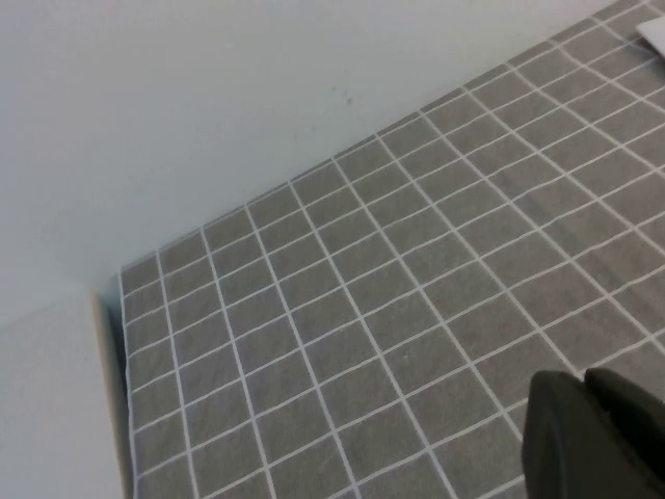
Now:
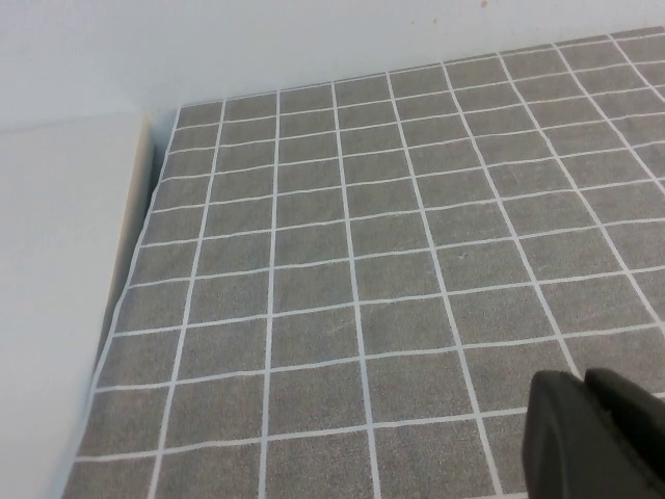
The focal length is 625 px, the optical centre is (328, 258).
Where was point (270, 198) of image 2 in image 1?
[230, 344]
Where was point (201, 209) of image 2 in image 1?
[173, 376]
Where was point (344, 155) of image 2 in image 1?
[279, 279]
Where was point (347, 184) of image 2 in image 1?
[291, 310]
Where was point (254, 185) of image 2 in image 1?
[211, 336]
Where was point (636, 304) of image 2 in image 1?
[553, 359]
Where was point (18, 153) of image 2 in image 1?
out of view
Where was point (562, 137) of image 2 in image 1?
[453, 208]
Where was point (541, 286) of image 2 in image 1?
[476, 365]
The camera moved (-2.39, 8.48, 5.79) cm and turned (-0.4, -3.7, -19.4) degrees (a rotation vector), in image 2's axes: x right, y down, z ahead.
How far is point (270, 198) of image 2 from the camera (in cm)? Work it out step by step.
Same point in image 1: (230, 344)
Lens distortion: small
Without the rotation = (230, 344) rotated by (0.4, 3.7, 19.4) degrees = (248, 309)
Disparity in y = 309 - 198 = 111 px
Pixels from centre = 309 - 258 = 51 px
Depth = (focal length * move down - pixels from centre * move ahead) / disparity = (625 * 8.48 - 51 * 5.79) / 111 = (5300 - 295.29) / 111 = 5004.71 / 111 = 45.1 cm
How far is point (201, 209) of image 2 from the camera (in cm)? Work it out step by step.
Same point in image 1: (173, 376)
Lens distortion: small
Without the rotation = (173, 376) rotated by (0.4, 3.7, 19.4) degrees = (186, 319)
Disparity in y = 319 - 209 = 110 px
Pixels from centre = 319 - 258 = 61 px
Depth = (focal length * move down - pixels from centre * move ahead) / disparity = (625 * 8.48 - 61 * 5.79) / 110 = (5300 - 353.19) / 110 = 4946.81 / 110 = 45.0 cm
